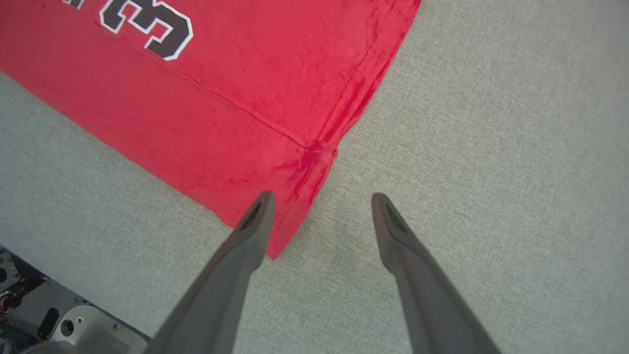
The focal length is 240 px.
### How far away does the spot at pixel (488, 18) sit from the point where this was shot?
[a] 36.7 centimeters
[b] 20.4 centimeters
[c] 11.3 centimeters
[b]

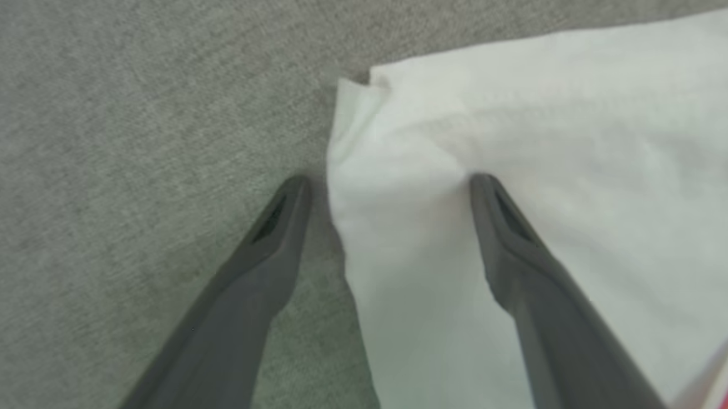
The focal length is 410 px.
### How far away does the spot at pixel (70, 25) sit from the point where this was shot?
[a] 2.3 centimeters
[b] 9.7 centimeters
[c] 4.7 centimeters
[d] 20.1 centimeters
[b]

